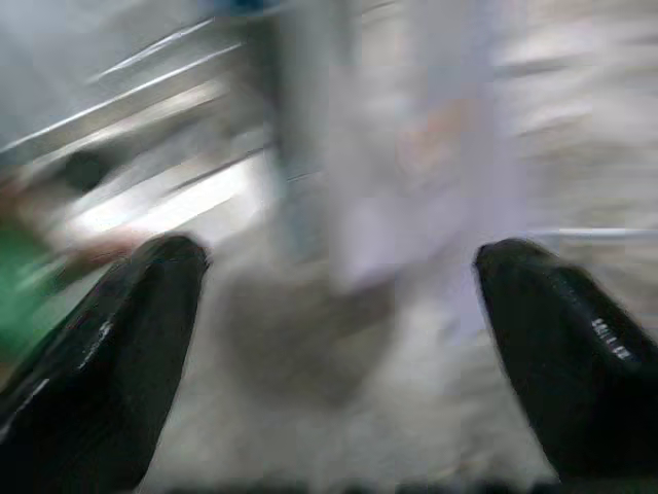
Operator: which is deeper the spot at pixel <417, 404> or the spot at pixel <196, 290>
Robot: the spot at pixel <417, 404>
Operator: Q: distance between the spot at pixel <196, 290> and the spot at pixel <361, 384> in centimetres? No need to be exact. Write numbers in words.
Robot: eighty centimetres
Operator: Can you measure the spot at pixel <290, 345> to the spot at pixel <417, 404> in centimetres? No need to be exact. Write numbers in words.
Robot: twenty-nine centimetres
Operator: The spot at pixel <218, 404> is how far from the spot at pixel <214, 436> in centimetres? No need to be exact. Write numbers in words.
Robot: six centimetres
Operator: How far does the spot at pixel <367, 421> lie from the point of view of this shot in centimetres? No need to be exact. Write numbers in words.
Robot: eighty-one centimetres
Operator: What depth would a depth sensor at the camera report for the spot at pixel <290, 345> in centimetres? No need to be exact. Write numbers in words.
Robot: ninety-one centimetres
